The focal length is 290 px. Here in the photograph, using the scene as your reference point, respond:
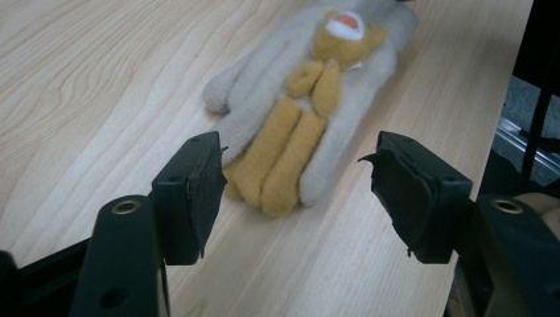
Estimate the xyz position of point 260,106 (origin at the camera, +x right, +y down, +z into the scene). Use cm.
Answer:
(-1.2, -3.3, 18.1)

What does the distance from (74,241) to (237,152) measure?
101 millimetres

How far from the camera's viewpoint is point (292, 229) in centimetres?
17.8

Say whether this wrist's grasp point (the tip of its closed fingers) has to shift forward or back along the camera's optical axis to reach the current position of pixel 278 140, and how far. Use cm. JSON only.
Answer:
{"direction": "forward", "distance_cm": 6.3}

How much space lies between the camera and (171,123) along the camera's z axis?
19.4cm

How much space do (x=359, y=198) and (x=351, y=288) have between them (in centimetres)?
5.7

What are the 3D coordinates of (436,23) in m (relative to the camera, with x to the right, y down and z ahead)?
(0.158, -0.137, 0.288)

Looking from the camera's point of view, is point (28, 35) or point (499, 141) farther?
point (499, 141)

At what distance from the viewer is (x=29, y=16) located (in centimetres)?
21.0

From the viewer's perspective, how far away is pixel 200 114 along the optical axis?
20.0cm

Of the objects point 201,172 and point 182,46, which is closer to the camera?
point 201,172

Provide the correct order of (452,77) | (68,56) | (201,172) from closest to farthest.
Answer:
(201,172) → (68,56) → (452,77)

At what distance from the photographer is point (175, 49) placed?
0.721ft

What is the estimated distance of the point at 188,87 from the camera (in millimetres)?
207

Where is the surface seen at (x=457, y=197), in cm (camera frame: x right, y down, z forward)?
(4.6, 1.0, 7.4)

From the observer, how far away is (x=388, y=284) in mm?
175

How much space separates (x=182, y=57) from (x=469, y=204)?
20.9cm

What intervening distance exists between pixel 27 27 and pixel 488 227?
0.291 metres

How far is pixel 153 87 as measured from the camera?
0.664ft

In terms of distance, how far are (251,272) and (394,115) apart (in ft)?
0.528

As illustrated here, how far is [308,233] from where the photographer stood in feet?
0.589

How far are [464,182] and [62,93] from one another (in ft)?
0.754

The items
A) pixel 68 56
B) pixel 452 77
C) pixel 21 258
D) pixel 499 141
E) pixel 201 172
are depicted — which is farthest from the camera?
pixel 499 141

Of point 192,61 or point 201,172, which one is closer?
point 201,172

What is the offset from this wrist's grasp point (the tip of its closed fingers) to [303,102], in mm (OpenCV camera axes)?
(4, -37, 66)

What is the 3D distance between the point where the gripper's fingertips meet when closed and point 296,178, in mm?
61

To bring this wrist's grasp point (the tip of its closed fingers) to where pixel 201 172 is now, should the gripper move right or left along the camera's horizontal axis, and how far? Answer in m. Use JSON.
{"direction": "left", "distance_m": 0.032}
